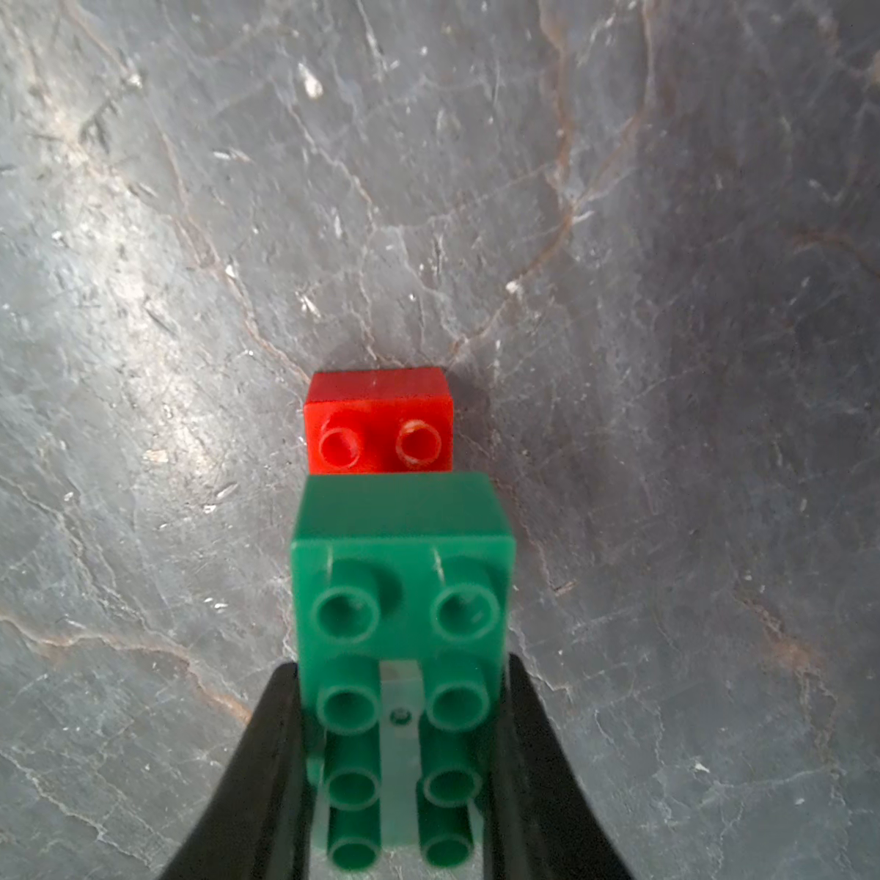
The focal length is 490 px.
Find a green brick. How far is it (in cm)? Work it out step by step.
Position in the image: (372, 749)
Edges: (299, 673), (502, 668)
Size in pixels = sqrt((502 - 299)^2 + (673 - 668)^2) = 203 px
True size ≈ 2.9 cm
Distance = focal length * true size / size in pixels = 490 * 2.9 / 203 = 7.0 cm
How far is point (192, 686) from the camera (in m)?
0.159
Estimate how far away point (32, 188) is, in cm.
10.3
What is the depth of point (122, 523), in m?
0.135
